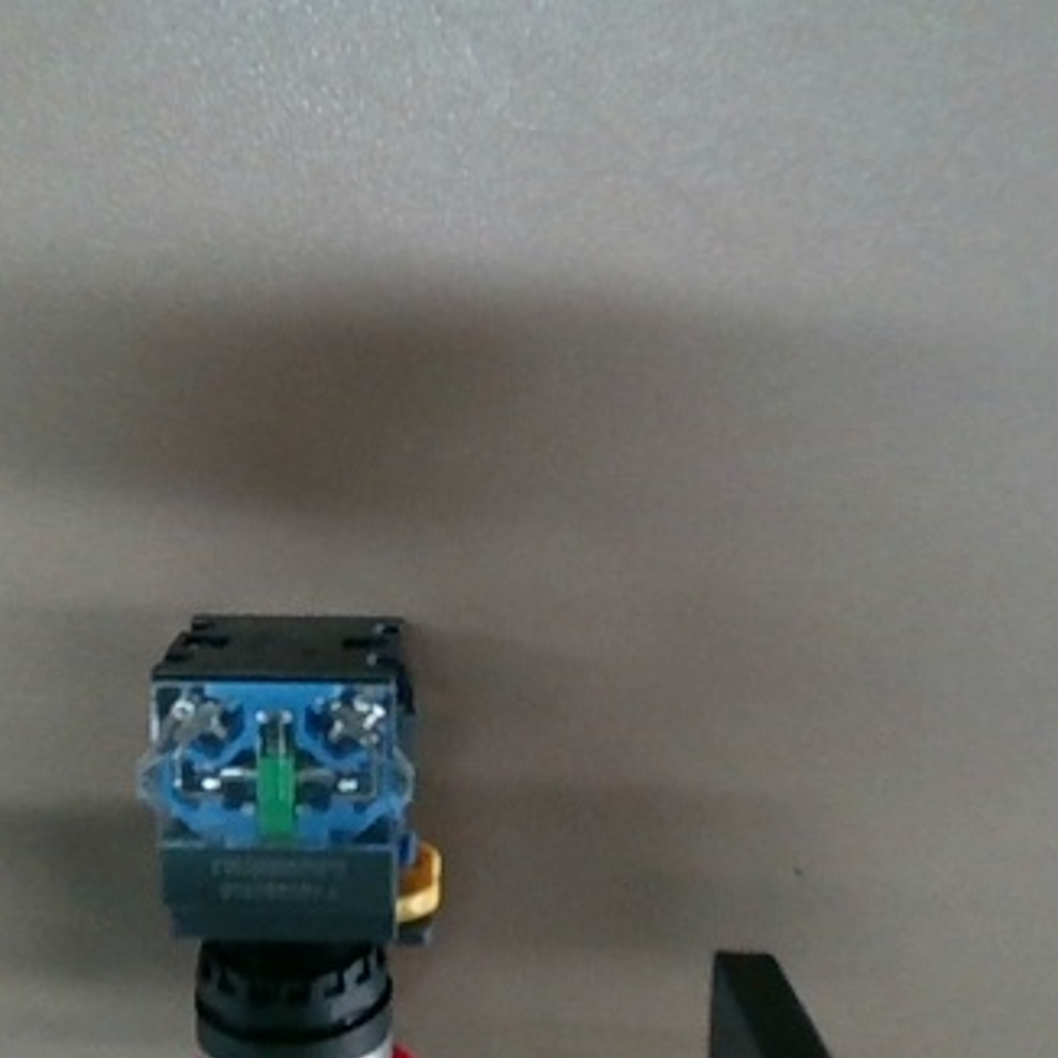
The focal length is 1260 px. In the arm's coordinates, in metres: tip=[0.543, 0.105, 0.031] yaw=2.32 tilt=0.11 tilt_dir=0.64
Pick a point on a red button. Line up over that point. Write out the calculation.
Red button: at (283, 842)
Spot straight below the gripper: (357, 953)
Error right in the image ≈ -0.009 m
Error up in the image ≈ 0.017 m
Image right, in the arm's axes = (cos(yaw), sin(yaw)) = (cos(2.32), sin(2.32)) = (-0.681, 0.732)
Image up, in the arm's axes = (-sin(yaw), cos(yaw)) = (-0.732, -0.681)
Move = error right · image right + error up · image up = -0.009 · (-0.681, 0.732) + 0.017 · (-0.732, -0.681) = (-0.006, -0.018) m
Target = tip + move = (0.543, 0.105) + (-0.006, -0.018) = (0.537, 0.087) m
Distance to move = √((-0.006)² + (-0.018)²) = 0.019 m
Already lined up (within 0.02 m)? 0.019 < 0.02, so yes
